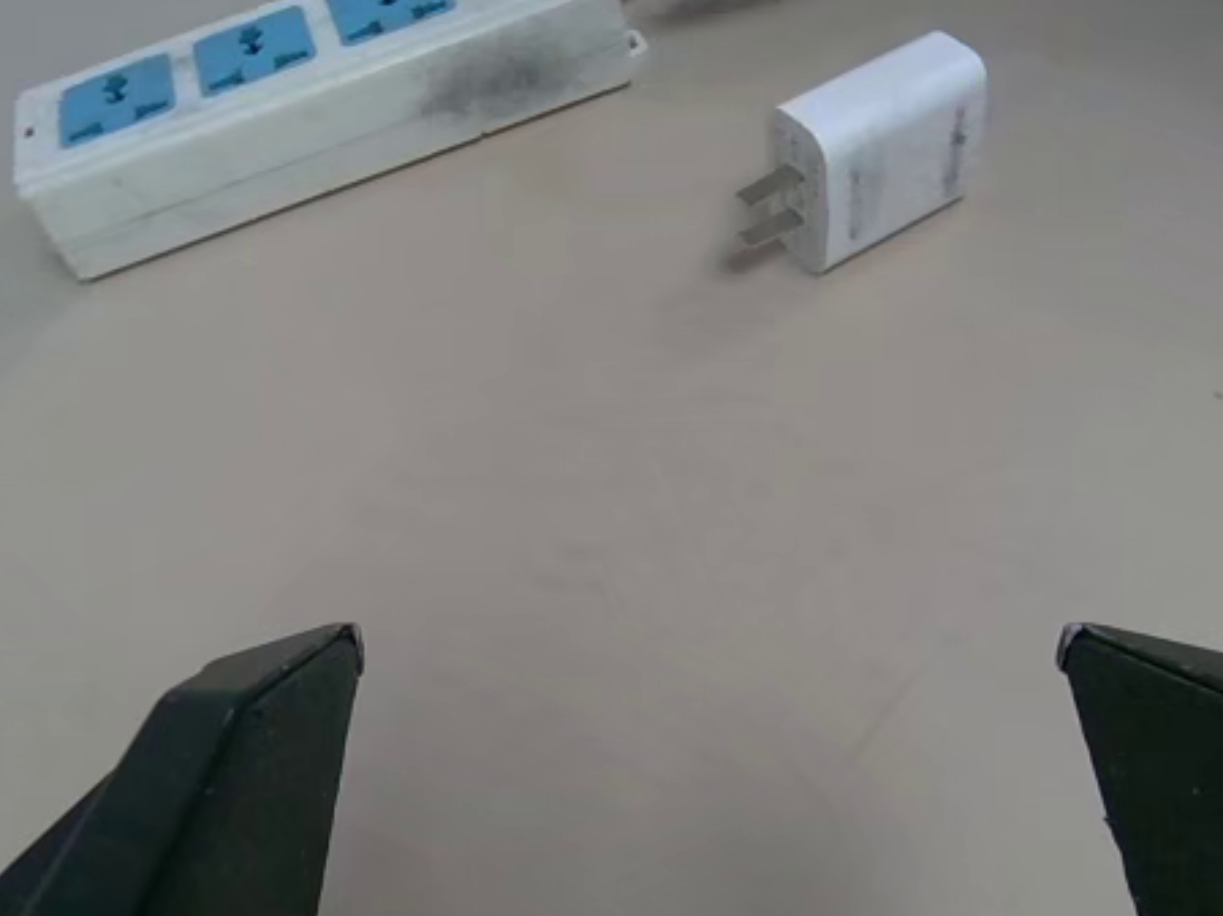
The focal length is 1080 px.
If I pad the canvas so the white charger ends up centred, which side needs the extra padding, right or left?
A. right B. left
A
If the power strip were turned to face the white charger, would it be facing to the right or left in the photo?
A. right B. left
A
